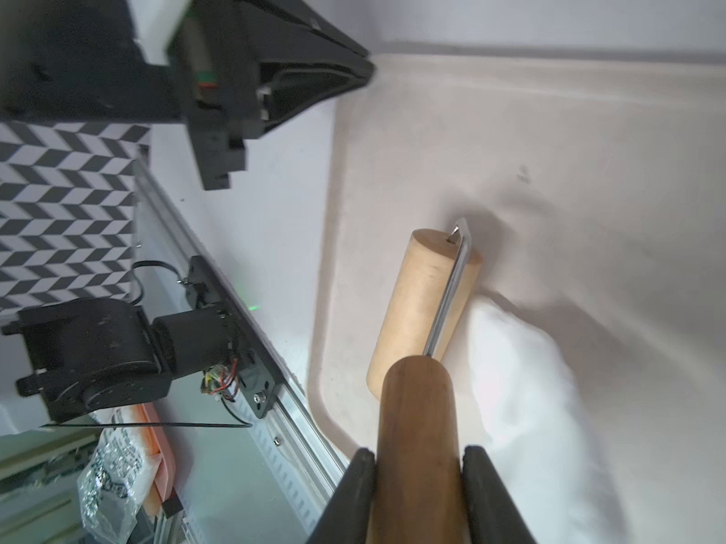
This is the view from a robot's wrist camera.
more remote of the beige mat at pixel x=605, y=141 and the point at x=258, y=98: the point at x=258, y=98
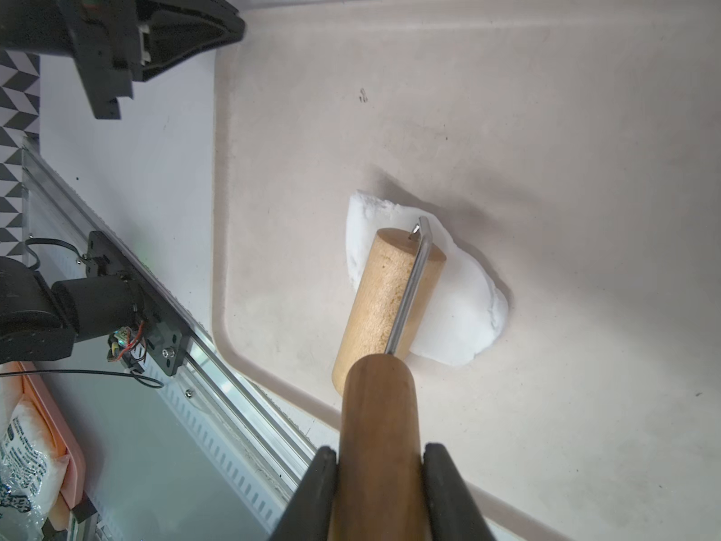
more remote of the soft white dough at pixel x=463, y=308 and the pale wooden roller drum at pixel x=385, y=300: the soft white dough
